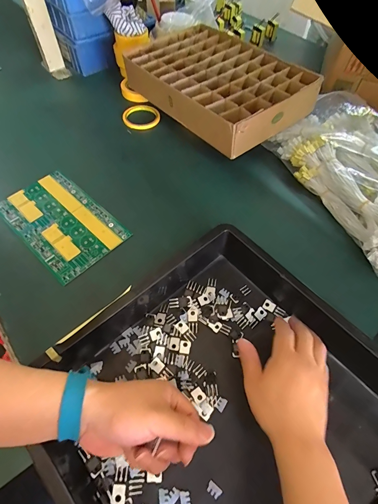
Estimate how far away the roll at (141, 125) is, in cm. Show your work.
Endpoints: (121, 117), (160, 117)
True size ≈ 10.0 cm
Size in the image = 160 - 121 = 39 px
Focal length ≈ 280 px
Depth = focal length × true size / size in the image = 280 × 10.0 / 39 = 71.8 cm
